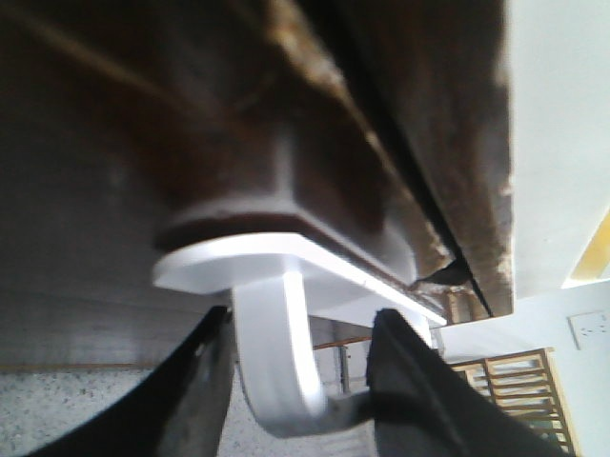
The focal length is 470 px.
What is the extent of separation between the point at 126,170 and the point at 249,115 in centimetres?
1.9

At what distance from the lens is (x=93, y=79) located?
44 mm

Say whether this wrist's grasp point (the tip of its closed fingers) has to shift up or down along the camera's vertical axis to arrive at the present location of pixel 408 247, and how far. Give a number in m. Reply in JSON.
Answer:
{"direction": "up", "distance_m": 0.024}

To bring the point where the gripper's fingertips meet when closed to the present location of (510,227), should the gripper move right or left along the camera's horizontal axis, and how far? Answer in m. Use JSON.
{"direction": "right", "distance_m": 0.047}

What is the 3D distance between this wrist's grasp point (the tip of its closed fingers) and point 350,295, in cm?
1.8

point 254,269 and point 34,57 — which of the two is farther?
point 254,269

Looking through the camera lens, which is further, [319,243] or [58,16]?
[319,243]

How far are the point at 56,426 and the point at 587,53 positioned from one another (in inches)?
10.05

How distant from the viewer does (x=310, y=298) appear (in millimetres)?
119

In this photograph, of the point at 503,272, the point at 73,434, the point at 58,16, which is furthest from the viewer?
the point at 503,272

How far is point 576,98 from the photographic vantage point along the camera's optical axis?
0.07 metres

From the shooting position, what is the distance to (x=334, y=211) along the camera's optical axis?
8.0 cm

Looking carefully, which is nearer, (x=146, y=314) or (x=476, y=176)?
(x=476, y=176)

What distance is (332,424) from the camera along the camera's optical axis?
0.09 meters

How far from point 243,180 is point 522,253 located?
13.5 centimetres

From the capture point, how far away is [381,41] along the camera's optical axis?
4.4 centimetres

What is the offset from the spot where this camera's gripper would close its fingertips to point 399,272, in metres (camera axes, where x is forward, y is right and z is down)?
(0.016, 0.027, -0.015)

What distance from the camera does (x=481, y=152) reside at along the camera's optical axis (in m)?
0.07

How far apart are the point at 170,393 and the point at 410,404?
1.65 inches

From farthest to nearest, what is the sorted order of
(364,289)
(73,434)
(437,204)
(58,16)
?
1. (364,289)
2. (437,204)
3. (73,434)
4. (58,16)

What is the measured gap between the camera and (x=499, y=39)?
4.7 cm

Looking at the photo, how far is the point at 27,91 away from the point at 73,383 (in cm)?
23.4

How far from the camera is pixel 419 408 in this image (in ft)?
0.26

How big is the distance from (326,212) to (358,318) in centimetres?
9.9

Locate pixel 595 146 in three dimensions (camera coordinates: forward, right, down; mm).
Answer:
(91, 55, -12)

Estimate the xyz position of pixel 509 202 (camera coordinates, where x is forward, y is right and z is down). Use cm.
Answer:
(9.1, 3.9, -0.1)

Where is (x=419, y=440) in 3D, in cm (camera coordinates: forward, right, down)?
(8.0, 1.9, 3.9)
